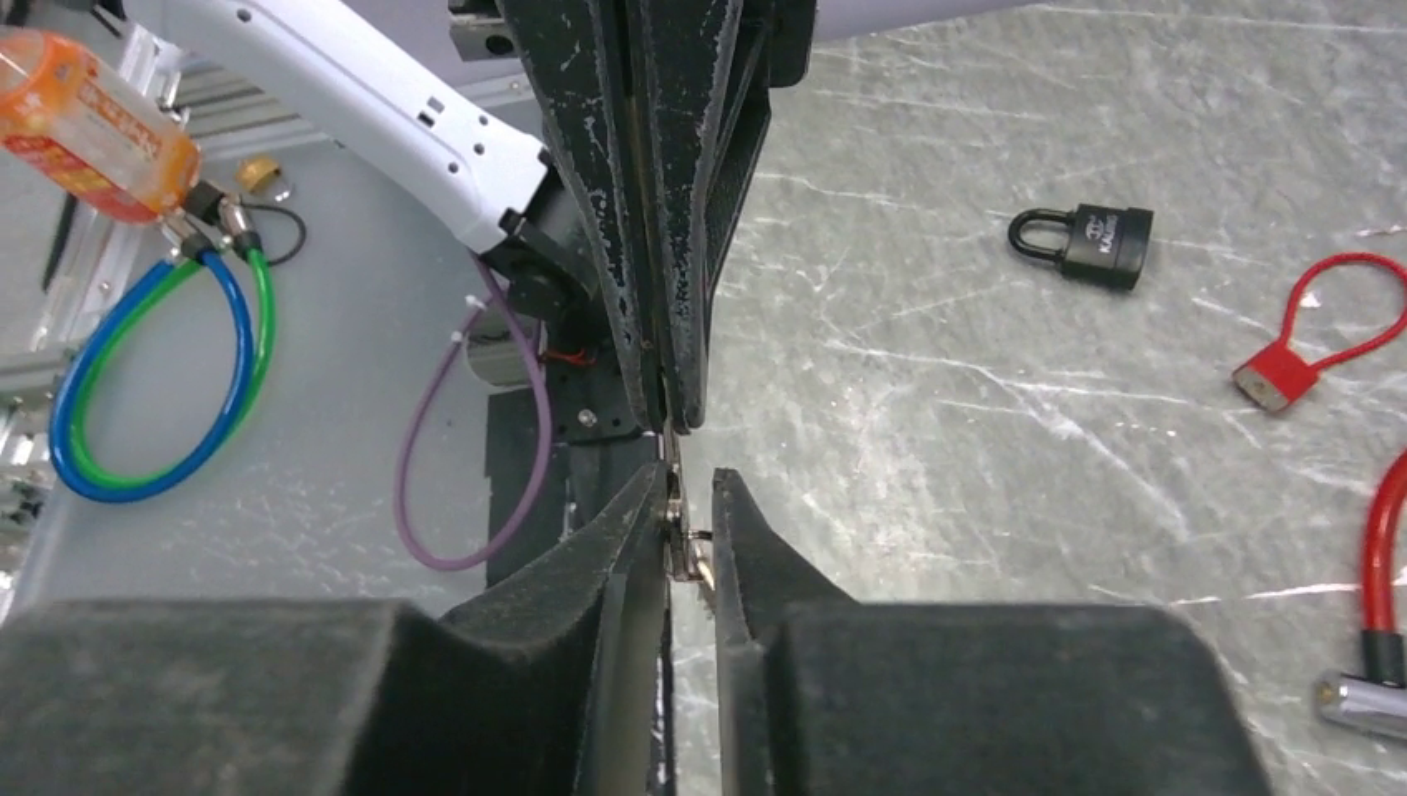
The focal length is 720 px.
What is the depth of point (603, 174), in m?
0.116
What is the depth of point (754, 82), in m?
0.151
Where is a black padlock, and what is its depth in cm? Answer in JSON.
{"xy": [1105, 247], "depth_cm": 48.0}
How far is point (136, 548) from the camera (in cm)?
53.5
